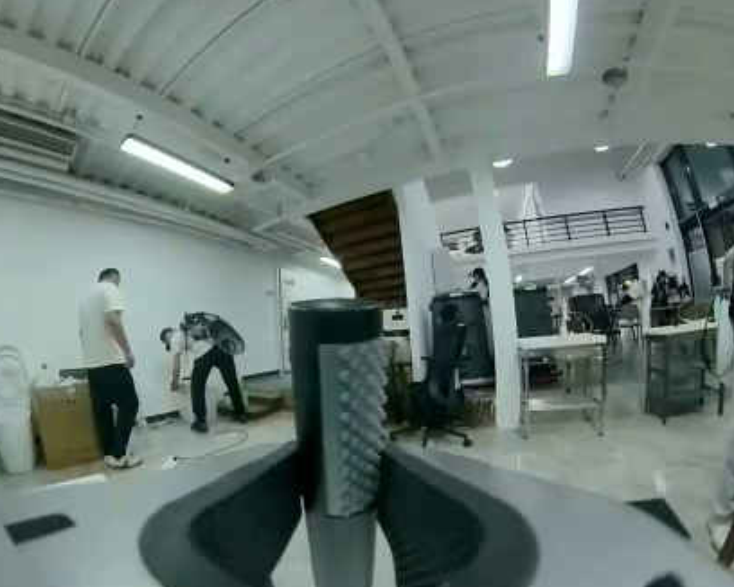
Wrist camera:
For pixel (252, 339) and pixel (170, 272), how much farther from the camera is the first? [metres] Digits only.
Answer: 1.3
What distance separates pixel (261, 422) from the camera? [metres] Digits only.
Answer: 2.9
i need the depth for pixel (198, 357)
[metres] Digits only.
Answer: 2.6
From where the camera is, is pixel (256, 281) the more distant one compared to pixel (515, 348)? Answer yes or no.
Answer: Yes
